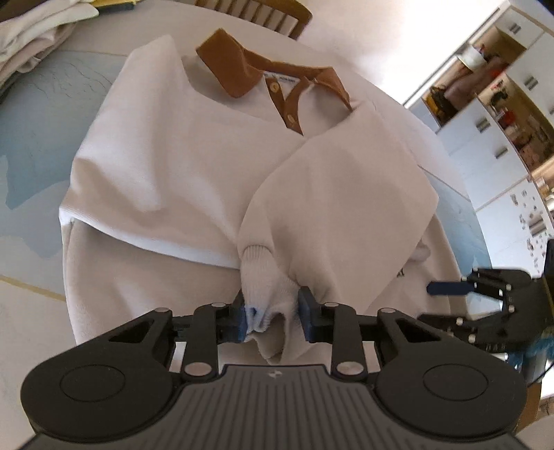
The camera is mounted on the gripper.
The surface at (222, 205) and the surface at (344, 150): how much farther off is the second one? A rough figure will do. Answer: 7 centimeters
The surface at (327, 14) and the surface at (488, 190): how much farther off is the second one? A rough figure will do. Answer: 80 centimeters
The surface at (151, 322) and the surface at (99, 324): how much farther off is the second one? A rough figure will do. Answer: 3 centimeters
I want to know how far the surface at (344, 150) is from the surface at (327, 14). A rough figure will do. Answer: 105 centimeters
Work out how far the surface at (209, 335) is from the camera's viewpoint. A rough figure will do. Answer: 7 centimeters
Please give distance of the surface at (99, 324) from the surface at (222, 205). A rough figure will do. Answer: 11 centimeters
